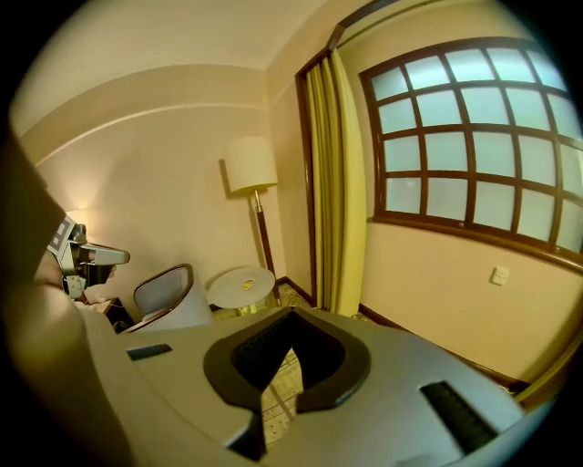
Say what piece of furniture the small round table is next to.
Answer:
The small round table is next to an armchair.
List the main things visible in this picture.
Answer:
A floor lamp, a small round table, an armchair, a yellow-green curtain, a window with frosted panes, a wall switch or outlet plate and parts of a gripper are visible.
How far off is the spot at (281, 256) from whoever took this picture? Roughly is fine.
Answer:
The depth is 1704 mm.
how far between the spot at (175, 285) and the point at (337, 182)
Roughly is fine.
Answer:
1433 mm or so.
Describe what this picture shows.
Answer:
A wide-angle view over a gripper shows the corner of a warmly lit room with a chair, a round table, a floor lamp, a curtain and a wood-framed window.
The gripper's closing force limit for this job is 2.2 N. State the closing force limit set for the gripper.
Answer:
The closing force limit is 2.2 N.
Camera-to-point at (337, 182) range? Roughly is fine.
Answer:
801 mm, roughly.
